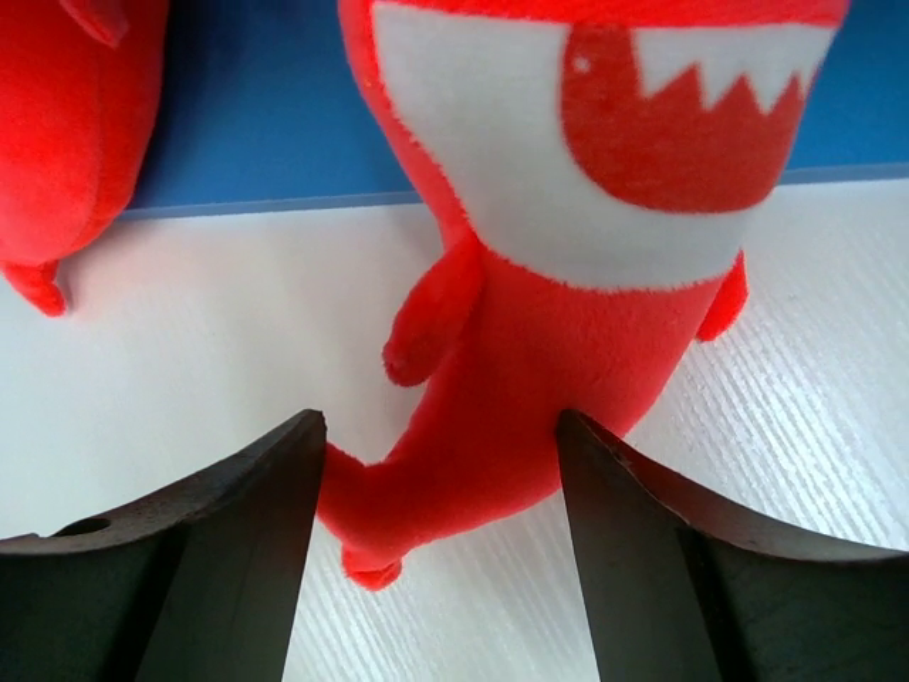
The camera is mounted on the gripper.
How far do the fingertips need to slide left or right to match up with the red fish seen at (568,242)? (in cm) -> Roughly 2.9 cm right for the red fish seen at (568,242).
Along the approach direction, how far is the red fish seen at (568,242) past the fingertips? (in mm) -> About 15 mm, forward only.
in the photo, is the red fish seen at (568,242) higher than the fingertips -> Yes.
